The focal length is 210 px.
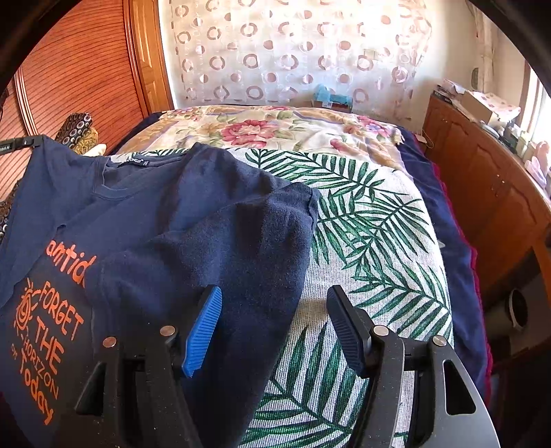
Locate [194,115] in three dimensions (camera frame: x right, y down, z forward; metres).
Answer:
(-0.433, -0.670, 0.980)

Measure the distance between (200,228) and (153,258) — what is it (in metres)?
0.040

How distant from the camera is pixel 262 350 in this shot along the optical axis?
0.105m

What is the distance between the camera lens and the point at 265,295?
124 millimetres

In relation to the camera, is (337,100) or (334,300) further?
(337,100)

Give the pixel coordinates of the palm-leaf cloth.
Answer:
(372, 221)

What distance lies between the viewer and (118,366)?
0.049 metres

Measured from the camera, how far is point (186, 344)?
0.068 metres

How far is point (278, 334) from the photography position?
0.113 metres

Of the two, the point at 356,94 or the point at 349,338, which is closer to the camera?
the point at 349,338

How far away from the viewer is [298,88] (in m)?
1.469

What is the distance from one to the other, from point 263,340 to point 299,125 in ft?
3.034

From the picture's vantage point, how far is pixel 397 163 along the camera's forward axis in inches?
25.96

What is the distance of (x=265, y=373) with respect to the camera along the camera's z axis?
9.8 centimetres

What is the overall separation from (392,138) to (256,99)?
1.293 metres

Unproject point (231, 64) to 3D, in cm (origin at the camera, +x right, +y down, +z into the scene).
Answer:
(-36.0, -148.3, 136.4)

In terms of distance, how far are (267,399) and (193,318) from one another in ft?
0.213

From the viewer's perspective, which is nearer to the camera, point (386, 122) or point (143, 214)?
point (143, 214)
